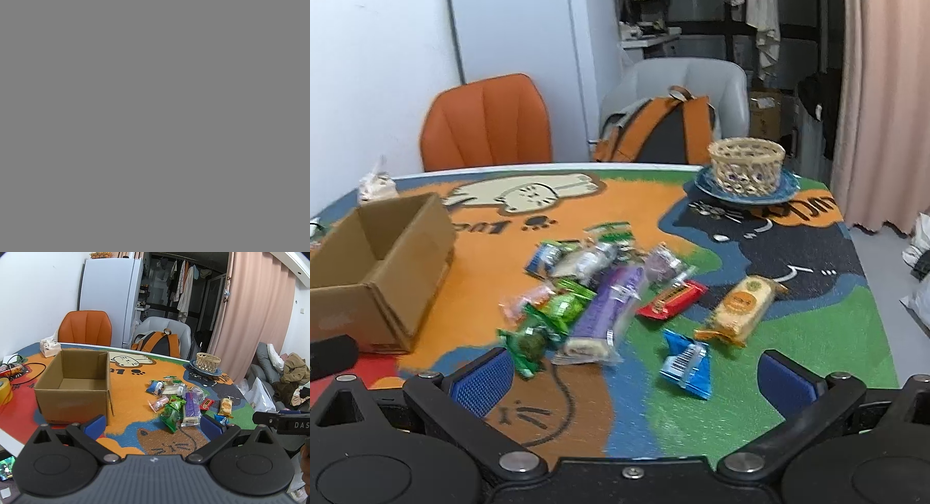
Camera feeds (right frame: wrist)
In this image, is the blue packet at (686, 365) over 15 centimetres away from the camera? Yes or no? yes
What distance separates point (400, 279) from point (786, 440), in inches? 15.2 inches
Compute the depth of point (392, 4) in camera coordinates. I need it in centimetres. 89.2 centimetres
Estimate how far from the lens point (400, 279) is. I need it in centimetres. 34.9 centimetres
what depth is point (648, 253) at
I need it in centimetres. 42.7 centimetres
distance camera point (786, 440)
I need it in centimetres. 6.0 centimetres
